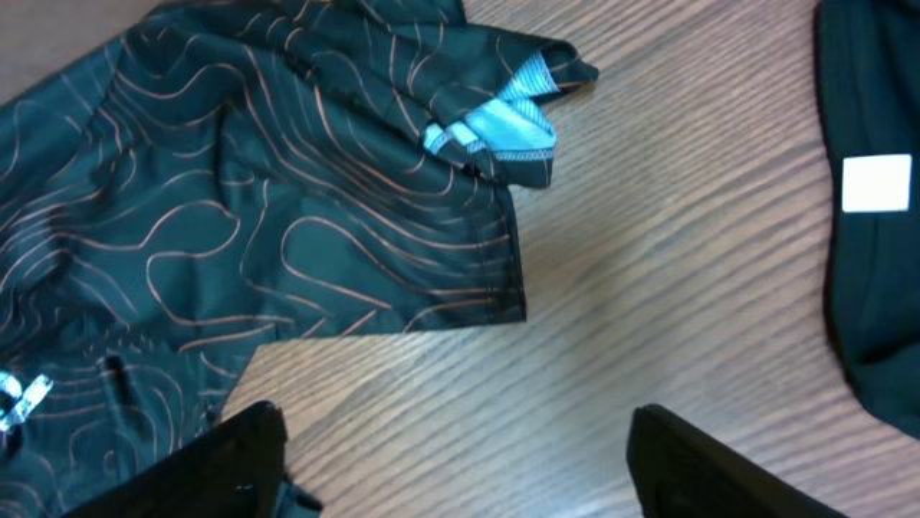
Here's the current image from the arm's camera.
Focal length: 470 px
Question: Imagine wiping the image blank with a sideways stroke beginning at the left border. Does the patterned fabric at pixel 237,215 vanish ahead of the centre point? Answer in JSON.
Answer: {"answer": "yes"}

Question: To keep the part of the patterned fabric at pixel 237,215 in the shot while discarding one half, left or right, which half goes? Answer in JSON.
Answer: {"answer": "right"}

